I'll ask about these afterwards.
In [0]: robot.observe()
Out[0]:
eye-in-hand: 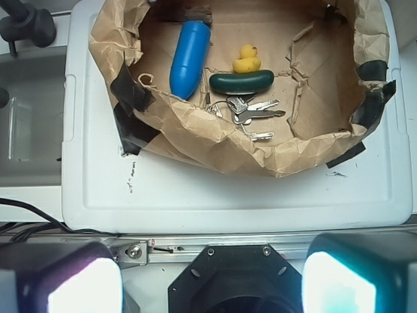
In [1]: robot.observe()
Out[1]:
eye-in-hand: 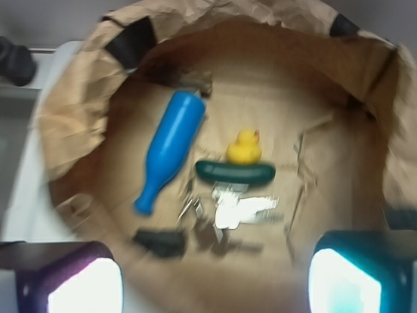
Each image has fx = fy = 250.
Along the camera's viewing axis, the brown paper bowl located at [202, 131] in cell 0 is 7.1 in out.
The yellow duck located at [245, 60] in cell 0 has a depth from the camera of 11.0 in.
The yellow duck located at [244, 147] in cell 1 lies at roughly 8.8 in from the camera.
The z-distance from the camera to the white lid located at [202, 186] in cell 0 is 11.2 in.
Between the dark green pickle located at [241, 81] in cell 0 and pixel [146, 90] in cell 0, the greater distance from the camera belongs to the dark green pickle located at [241, 81] in cell 0.
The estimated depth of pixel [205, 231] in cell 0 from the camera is 11.0 in.
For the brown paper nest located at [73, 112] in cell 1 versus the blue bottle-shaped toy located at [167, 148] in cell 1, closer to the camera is the brown paper nest.
